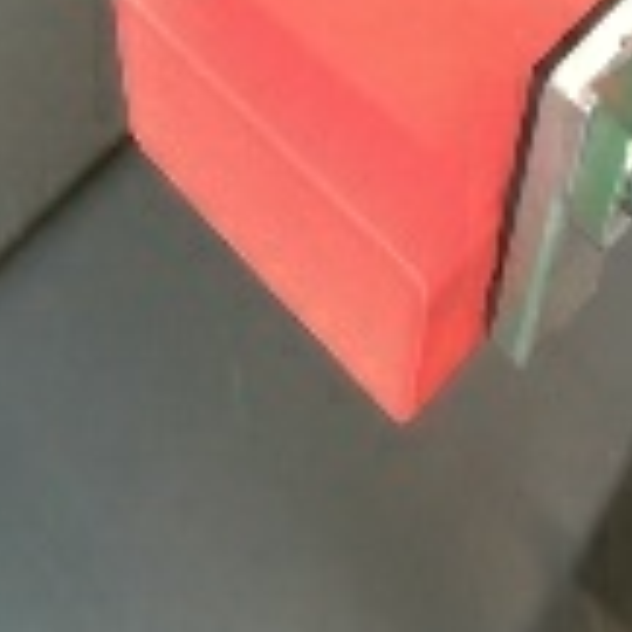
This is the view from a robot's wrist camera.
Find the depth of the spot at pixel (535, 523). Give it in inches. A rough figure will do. 11
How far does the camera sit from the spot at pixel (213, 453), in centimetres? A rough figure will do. 30
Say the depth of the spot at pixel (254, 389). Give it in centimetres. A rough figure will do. 32
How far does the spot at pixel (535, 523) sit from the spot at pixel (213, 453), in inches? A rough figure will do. 4
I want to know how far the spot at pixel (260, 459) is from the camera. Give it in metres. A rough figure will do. 0.30
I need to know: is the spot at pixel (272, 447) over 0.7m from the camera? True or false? False
